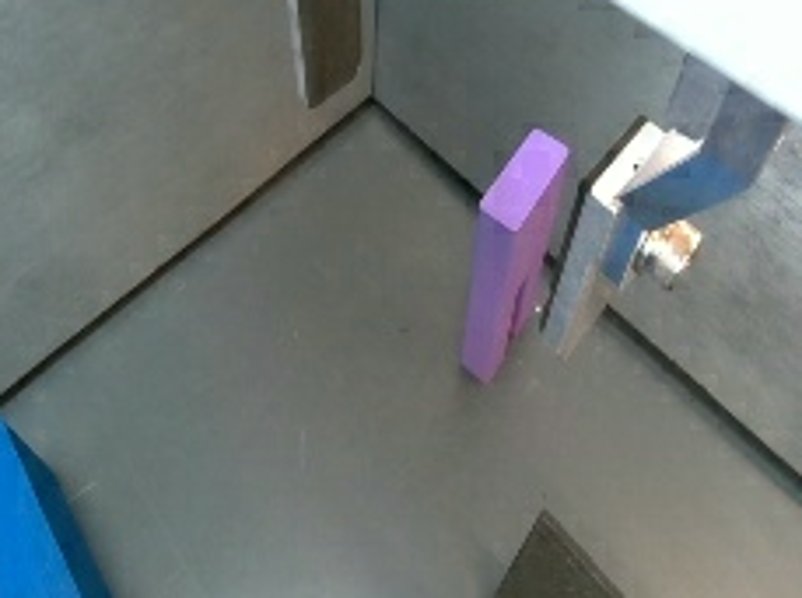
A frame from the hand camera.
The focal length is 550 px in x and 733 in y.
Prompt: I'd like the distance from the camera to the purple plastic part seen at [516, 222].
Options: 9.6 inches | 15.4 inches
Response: 9.6 inches

